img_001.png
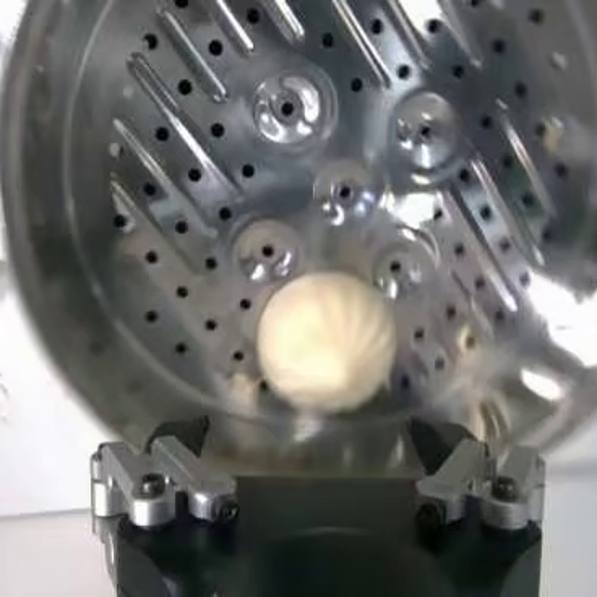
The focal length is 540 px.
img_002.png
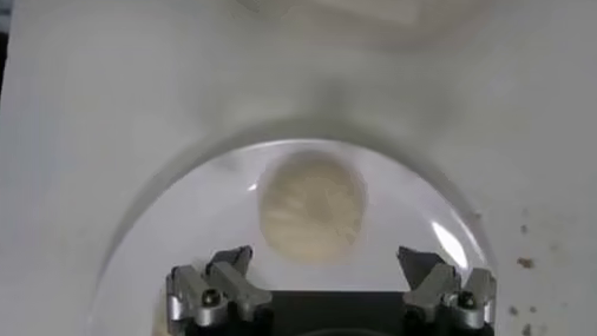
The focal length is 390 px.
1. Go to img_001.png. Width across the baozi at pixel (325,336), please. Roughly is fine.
3 inches
